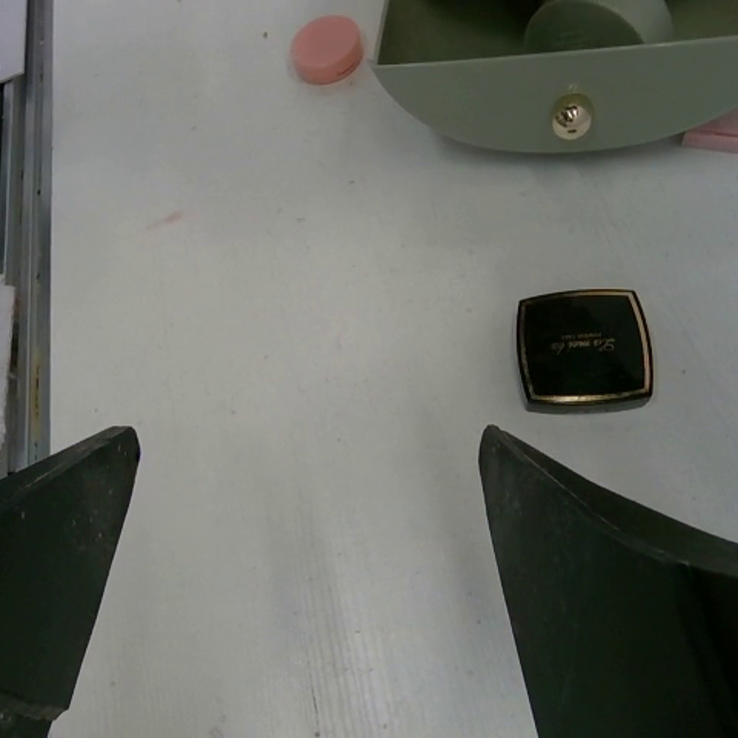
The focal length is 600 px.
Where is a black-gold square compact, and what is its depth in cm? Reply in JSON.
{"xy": [583, 342], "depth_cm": 32.0}
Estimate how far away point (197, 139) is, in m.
0.48
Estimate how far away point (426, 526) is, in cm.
32.5
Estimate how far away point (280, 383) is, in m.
0.38
